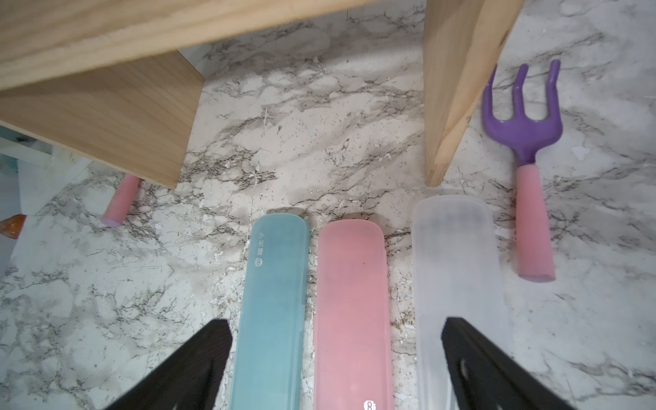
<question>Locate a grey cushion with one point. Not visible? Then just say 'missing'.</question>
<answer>missing</answer>
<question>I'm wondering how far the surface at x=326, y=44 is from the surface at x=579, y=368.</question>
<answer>45.4 cm.</answer>
